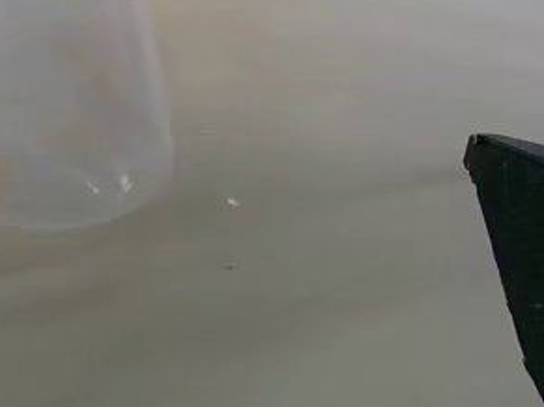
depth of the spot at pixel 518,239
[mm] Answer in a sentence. The distance from the camera to the spot at pixel 518,239 is 97 mm.
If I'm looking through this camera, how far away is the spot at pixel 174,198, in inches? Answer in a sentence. The estimated depth of the spot at pixel 174,198 from the camera is 10.9 in.
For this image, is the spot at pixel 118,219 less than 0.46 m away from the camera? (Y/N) Y
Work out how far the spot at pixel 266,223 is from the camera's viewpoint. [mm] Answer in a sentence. The spot at pixel 266,223 appears at a camera distance of 278 mm.
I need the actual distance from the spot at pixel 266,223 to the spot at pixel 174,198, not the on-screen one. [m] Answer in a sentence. Going straight from the spot at pixel 266,223 to the spot at pixel 174,198 covers 0.035 m.
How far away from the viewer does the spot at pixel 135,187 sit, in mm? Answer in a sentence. The estimated depth of the spot at pixel 135,187 from the camera is 274 mm.
